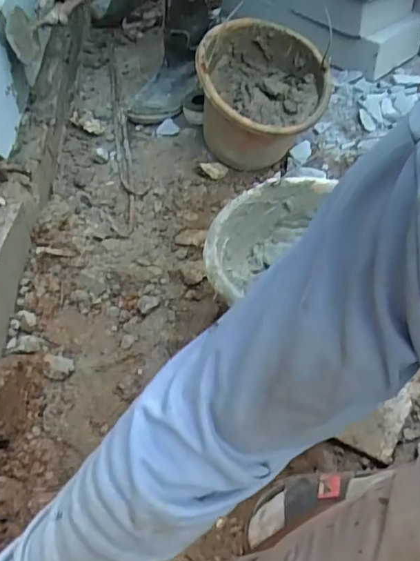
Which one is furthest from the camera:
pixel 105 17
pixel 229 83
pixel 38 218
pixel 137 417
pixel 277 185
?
pixel 105 17

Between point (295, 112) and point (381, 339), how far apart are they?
0.862 meters

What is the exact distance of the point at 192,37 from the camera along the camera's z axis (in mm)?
1169

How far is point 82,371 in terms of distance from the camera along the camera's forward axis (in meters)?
0.842

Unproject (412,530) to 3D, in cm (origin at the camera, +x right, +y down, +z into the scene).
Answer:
(13.5, 16.7, 36.3)

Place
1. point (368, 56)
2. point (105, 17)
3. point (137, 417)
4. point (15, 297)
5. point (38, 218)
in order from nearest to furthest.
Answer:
point (137, 417)
point (15, 297)
point (38, 218)
point (368, 56)
point (105, 17)

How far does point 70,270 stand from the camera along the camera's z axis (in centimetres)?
94.5

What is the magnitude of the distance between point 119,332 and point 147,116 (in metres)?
0.543

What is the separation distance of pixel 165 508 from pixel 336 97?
1122mm

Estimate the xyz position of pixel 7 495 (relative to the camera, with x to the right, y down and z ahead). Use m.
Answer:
(-0.269, 0.285, 0.738)

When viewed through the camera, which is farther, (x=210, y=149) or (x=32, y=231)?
(x=210, y=149)

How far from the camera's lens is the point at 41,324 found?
0.886 m

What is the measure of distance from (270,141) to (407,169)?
2.740 ft

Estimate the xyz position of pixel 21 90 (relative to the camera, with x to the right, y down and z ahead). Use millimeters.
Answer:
(-358, -361, 1034)

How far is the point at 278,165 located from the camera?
1162 mm

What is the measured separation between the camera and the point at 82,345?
87.4cm

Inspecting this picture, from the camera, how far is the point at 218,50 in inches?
42.97

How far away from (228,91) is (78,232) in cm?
43.3

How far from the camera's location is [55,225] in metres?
0.992

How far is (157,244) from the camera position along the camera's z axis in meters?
1.000

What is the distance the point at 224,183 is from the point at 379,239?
895 millimetres

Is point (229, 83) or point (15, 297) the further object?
point (229, 83)
